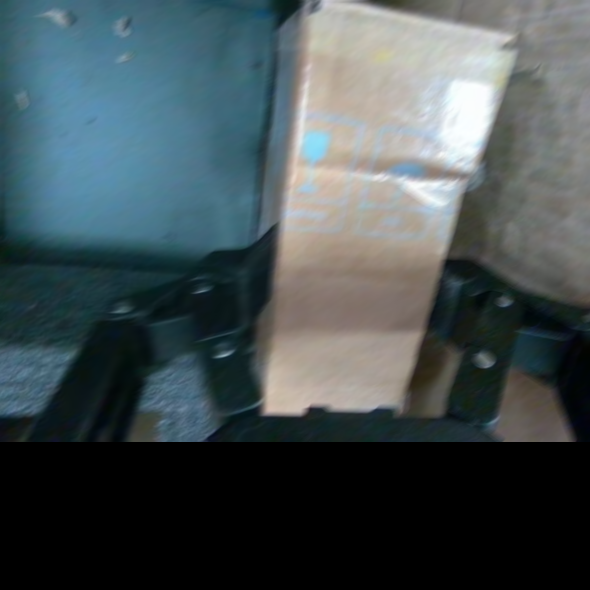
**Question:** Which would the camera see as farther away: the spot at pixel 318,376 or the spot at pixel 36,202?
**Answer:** spot at pixel 36,202

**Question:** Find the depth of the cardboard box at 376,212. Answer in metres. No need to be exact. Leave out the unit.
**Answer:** 0.12

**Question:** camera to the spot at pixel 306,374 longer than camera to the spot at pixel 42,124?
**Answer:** no

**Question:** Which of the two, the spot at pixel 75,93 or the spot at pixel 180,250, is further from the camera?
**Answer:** spot at pixel 180,250

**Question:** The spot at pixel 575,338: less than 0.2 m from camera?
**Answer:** yes

